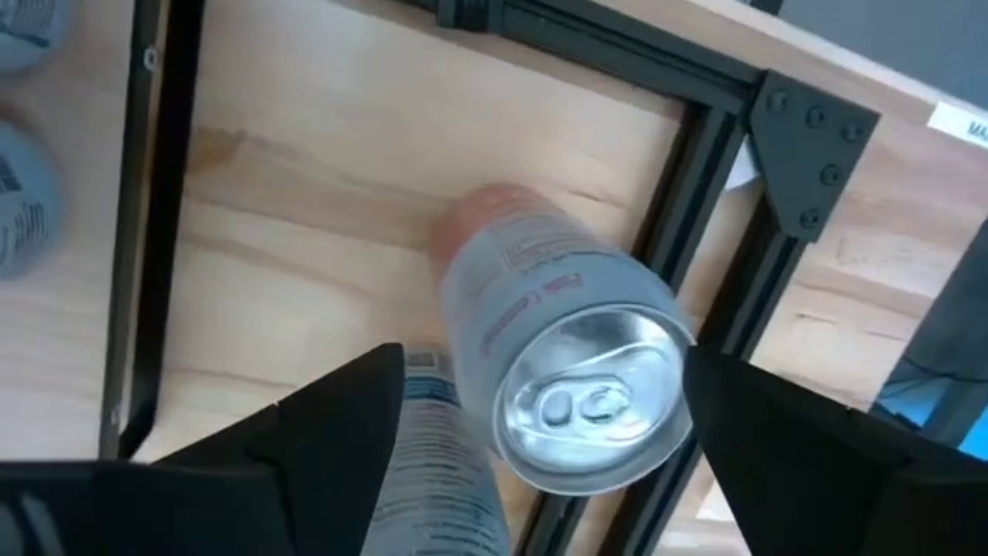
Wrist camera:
Robot, how far forward along the gripper's axis is the black frame rail at pixel (x=808, y=128) from your fingertips? [mm] -> around 109 mm
Robot, how far forward along the gripper's axis is the can at pixel (x=571, y=339) from your fingertips? [mm] -> around 6 mm
To get my fingers lined up with the black frame rail at pixel (x=808, y=128), which way and how far do I move sideways? [mm] -> right: 111 mm
Could you tell me how far to the left or right the can at pixel (x=571, y=339) is from the fingers? [mm] -> right: 6 mm
How far vertically does the black frame rail at pixel (x=808, y=128) sit from the gripper's forward line, in the gripper's own frame? [mm] -> up: 43 mm
